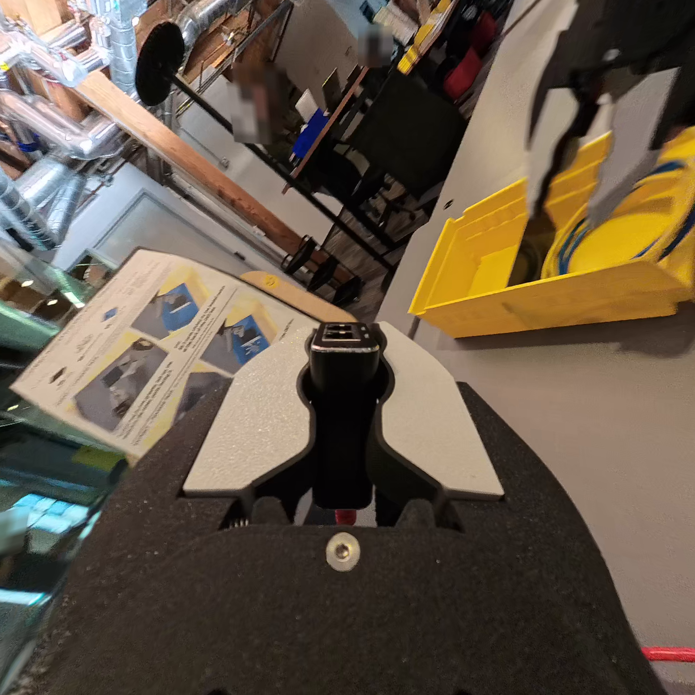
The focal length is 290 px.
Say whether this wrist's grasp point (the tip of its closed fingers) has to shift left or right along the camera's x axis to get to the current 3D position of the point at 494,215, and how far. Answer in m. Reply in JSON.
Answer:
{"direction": "right", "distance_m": 0.247}

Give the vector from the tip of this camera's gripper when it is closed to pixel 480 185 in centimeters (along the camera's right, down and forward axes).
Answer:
(35.7, -42.6, 63.7)

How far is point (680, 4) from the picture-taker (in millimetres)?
161

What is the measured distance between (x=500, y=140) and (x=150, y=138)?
2.903m

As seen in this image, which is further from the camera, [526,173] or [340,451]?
[526,173]

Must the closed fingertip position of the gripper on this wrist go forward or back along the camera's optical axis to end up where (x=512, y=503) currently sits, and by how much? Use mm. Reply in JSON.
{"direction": "back", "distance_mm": 83}

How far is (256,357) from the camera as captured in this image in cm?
10.3

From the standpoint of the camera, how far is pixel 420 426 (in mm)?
78

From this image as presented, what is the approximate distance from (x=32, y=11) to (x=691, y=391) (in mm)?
3624

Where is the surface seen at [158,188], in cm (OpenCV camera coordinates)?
(-234.7, -198.3, 362.6)

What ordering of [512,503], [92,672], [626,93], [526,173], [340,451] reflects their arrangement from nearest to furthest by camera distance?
[92,672] < [512,503] < [340,451] < [626,93] < [526,173]

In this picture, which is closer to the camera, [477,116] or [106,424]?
[106,424]

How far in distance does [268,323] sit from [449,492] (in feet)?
1.440

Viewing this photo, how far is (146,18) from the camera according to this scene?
320.6cm

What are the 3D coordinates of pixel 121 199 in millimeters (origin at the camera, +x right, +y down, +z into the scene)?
(-2634, -1726, 3403)

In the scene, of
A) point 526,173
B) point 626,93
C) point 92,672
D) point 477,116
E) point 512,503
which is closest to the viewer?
point 92,672

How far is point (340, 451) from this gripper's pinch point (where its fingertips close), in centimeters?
6.3

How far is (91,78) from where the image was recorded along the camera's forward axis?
225.0 cm

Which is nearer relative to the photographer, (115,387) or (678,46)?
(678,46)

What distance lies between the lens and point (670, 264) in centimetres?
26.9

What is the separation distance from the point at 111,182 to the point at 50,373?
411.1cm

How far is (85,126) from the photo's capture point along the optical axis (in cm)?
262.6

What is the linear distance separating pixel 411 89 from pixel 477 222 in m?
1.257

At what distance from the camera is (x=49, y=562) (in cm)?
330.4

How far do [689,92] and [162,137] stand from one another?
3370 millimetres

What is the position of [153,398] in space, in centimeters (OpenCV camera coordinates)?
(-26.7, 7.1, 40.2)

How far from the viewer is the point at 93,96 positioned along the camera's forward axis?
228.1cm
